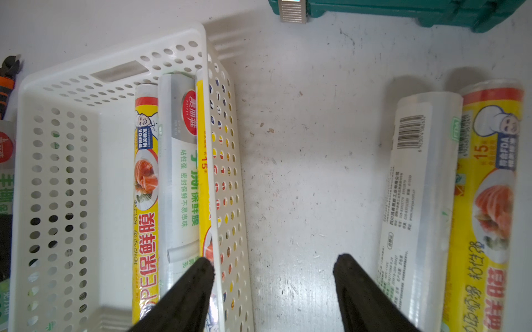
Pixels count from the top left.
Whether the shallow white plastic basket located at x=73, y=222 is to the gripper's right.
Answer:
no
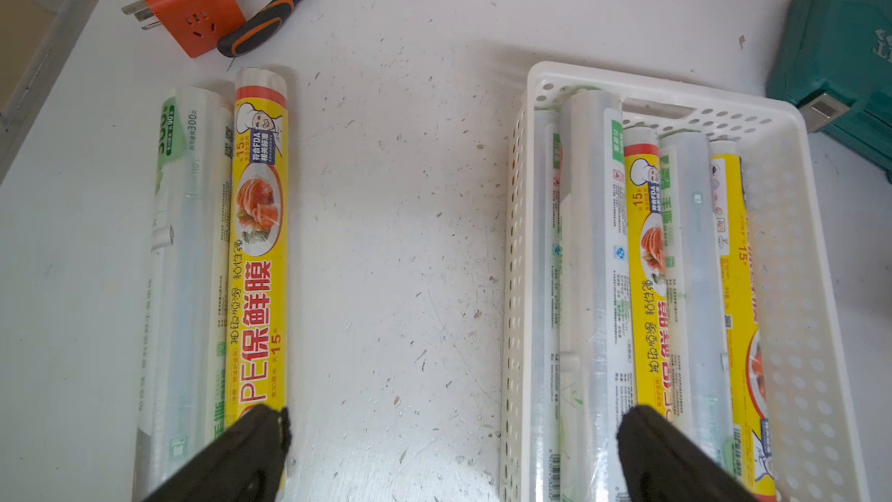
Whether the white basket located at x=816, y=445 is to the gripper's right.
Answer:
yes
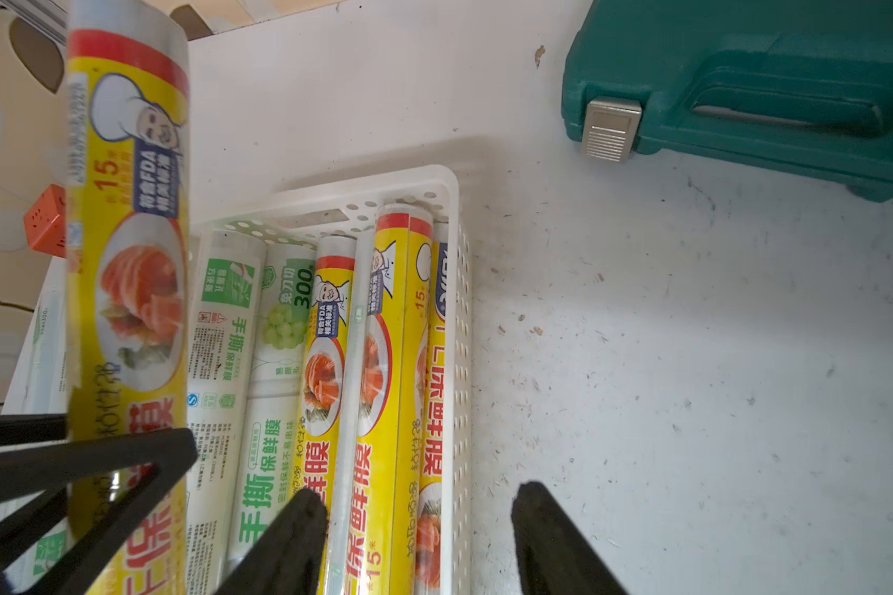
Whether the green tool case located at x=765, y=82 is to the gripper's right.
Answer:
yes
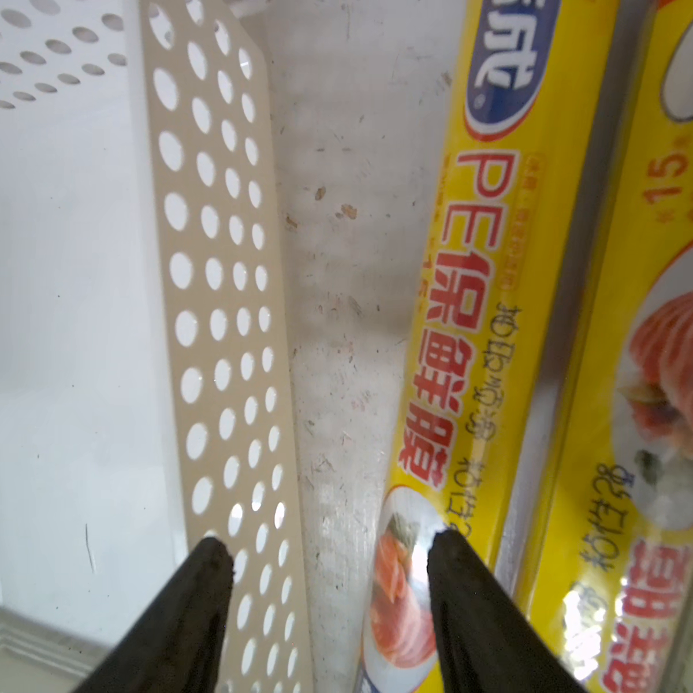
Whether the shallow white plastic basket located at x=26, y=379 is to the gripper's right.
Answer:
no
